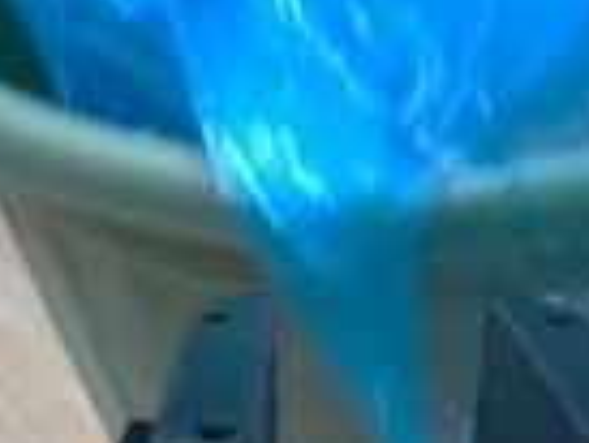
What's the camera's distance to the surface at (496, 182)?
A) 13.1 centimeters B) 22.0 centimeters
A)
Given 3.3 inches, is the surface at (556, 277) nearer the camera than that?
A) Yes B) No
B)
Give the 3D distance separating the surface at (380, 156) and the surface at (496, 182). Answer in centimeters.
1.7 centimeters
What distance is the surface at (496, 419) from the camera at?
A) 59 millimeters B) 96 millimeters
B)
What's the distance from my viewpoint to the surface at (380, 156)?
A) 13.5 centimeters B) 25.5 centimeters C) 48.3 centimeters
A)
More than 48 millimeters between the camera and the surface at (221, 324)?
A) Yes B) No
A)
